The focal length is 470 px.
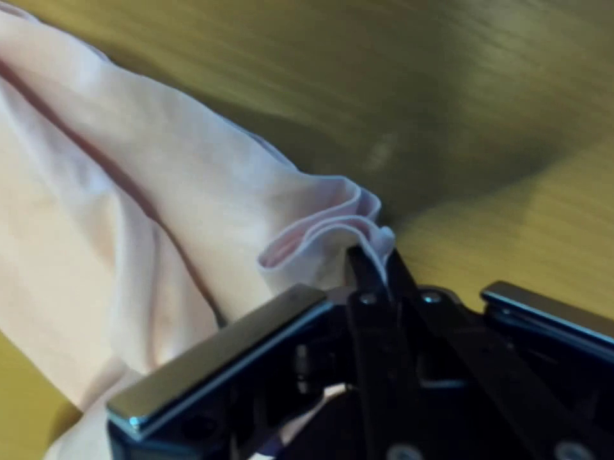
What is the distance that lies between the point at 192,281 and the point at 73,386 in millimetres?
98

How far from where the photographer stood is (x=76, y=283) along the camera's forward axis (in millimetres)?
199

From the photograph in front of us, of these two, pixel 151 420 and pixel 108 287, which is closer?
pixel 151 420

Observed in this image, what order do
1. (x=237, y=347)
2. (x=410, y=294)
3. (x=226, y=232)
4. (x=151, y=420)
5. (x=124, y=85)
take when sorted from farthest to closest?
(x=226, y=232)
(x=124, y=85)
(x=410, y=294)
(x=237, y=347)
(x=151, y=420)

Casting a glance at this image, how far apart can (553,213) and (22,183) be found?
0.641ft

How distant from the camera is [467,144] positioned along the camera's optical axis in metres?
0.157

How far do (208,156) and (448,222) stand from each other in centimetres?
9.0

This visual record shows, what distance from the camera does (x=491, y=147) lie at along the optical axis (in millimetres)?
157

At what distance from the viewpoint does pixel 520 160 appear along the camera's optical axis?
6.22 inches

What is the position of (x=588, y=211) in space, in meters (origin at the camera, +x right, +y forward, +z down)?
(0.098, 0.167, -0.007)

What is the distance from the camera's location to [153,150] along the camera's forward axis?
0.164m

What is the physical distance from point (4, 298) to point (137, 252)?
8.0 cm

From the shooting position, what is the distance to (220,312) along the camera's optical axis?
197 mm

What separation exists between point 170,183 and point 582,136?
0.140 m

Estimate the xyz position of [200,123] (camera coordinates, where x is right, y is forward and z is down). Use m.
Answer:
(-0.036, 0.157, -0.036)

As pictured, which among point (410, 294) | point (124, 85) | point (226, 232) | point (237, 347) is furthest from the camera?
point (226, 232)

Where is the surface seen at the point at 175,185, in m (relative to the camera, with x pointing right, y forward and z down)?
(-0.048, 0.171, -0.016)

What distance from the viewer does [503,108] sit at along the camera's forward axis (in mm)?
149

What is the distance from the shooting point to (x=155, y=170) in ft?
0.553

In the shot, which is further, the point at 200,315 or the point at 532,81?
the point at 200,315

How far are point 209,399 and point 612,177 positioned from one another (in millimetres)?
147

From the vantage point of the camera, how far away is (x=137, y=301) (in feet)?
0.614

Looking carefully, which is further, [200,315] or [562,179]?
[200,315]
